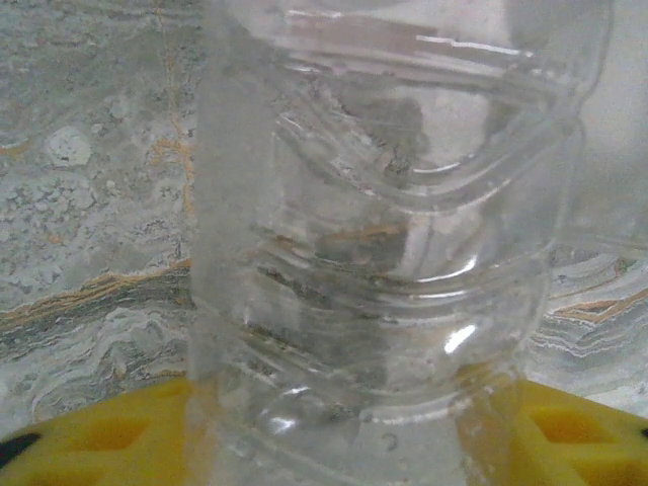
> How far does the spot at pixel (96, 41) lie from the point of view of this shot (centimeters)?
9.7 centimeters
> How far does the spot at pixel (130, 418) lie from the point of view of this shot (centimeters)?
7.0 centimeters
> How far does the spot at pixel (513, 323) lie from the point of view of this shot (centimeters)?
12.3 centimeters
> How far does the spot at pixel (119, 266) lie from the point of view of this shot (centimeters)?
10.7 centimeters
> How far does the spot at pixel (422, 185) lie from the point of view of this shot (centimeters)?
11.3 centimeters
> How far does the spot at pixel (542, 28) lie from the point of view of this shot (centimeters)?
10.9 centimeters
